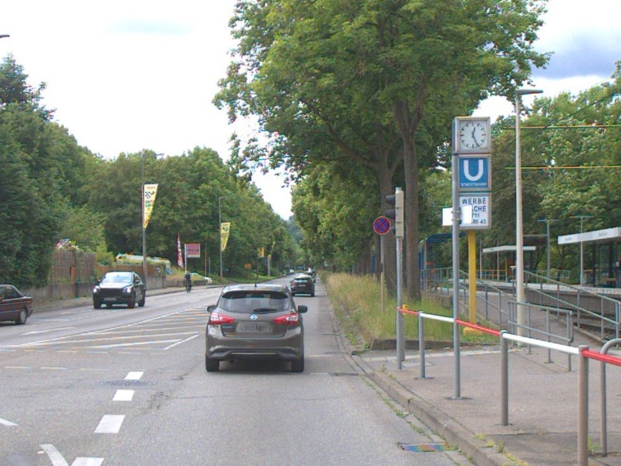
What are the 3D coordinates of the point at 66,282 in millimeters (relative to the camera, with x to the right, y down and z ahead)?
(-14686, 2833, 61559)

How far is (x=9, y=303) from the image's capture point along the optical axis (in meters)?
33.7

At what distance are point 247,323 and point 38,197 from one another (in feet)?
109

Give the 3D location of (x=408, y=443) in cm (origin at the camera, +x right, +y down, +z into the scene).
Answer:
(100, 204, 1043)

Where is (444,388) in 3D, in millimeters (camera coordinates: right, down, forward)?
(1871, 2059, 14320)

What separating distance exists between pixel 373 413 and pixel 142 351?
11348 mm

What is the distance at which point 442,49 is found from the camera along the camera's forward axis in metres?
24.4

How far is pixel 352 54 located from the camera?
80.7 ft

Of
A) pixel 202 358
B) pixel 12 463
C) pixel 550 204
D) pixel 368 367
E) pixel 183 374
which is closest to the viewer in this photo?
pixel 12 463

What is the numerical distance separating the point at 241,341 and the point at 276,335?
2.02 ft

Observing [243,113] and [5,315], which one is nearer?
[5,315]

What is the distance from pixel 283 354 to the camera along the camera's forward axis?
17.2 m

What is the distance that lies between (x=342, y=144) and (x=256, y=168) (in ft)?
12.8

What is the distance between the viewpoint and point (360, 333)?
27.8m

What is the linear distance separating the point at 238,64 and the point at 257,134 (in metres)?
2.84

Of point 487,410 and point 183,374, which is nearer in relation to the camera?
point 487,410

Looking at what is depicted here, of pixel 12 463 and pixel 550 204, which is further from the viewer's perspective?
pixel 550 204

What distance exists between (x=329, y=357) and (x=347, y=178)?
82.3 feet

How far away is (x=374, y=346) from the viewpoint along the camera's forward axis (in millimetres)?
22314

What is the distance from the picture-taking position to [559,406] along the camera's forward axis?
11989 millimetres

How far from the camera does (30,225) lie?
4916 centimetres

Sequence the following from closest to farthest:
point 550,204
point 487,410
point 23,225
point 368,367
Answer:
1. point 487,410
2. point 368,367
3. point 23,225
4. point 550,204

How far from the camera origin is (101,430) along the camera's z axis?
35.8 feet
